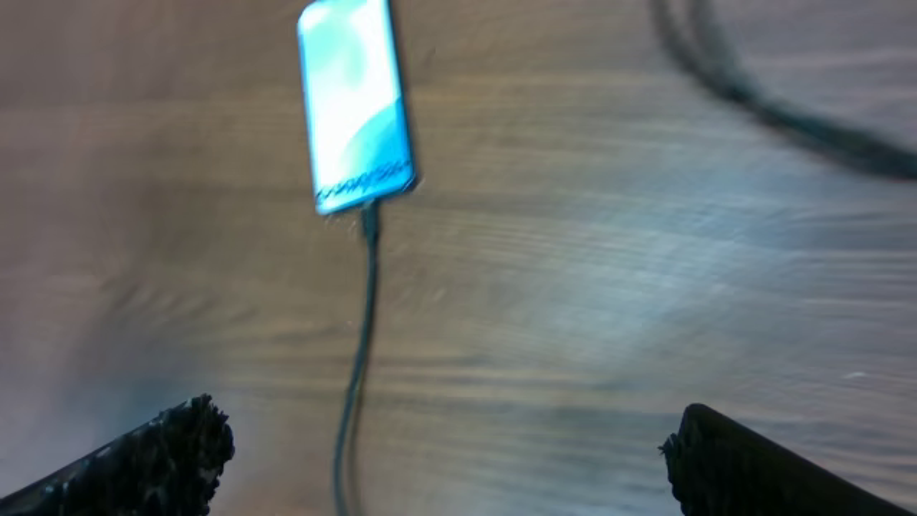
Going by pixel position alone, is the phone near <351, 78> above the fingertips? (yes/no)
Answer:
yes
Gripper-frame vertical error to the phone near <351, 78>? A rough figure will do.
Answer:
up 2 inches
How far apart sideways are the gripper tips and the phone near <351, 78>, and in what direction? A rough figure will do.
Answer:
left 3 inches
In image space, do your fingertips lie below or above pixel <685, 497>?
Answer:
above
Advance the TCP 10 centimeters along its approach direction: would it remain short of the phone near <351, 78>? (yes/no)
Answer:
yes
